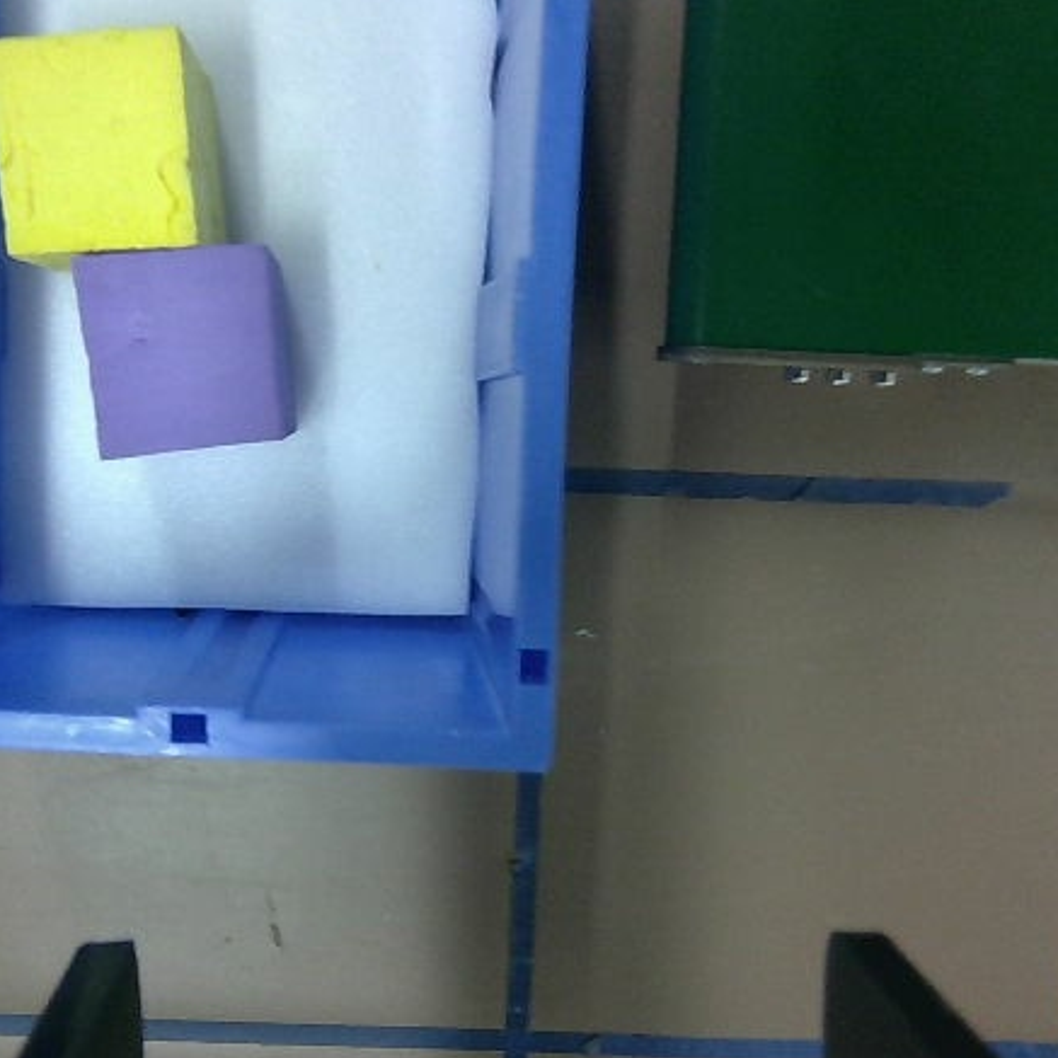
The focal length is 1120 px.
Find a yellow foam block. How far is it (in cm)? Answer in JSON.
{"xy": [151, 194], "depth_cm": 30.6}
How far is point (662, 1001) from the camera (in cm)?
44.8
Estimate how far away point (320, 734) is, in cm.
30.6
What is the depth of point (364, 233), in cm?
34.8
